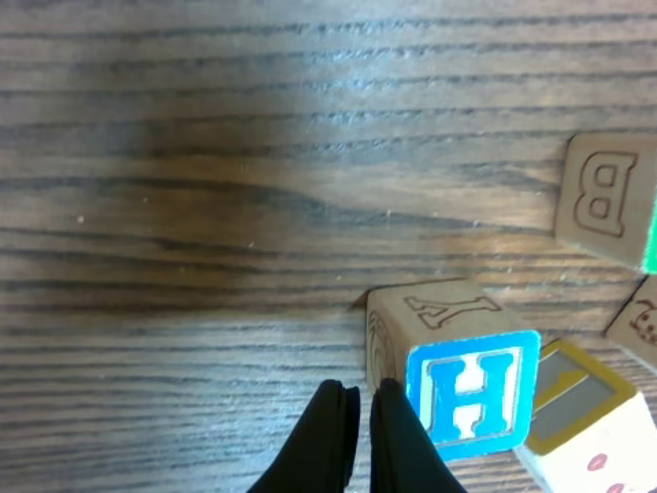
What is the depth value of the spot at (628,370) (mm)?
Close to 137 millimeters.
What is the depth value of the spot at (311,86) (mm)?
Close to 101 millimeters.
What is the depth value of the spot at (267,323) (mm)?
Close to 114 millimeters.
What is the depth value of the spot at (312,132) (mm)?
Close to 104 millimeters.
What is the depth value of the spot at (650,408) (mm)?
Close to 143 millimeters.
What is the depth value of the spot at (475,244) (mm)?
Close to 117 millimeters.
